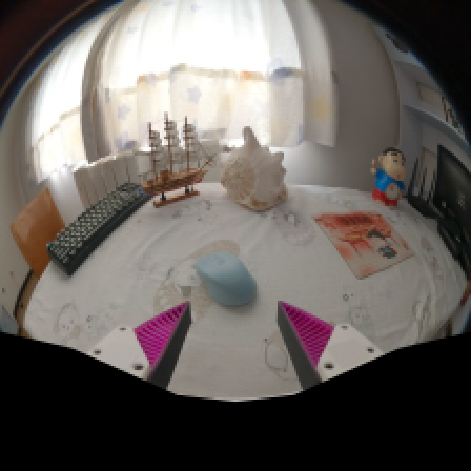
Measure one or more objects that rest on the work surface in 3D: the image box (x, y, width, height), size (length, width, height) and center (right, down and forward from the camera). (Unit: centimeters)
- light blue computer mouse: [193, 252, 64, 55]; [7.8, 5.5, 3.8]; [-1.3, 6.2, 24.6] cm

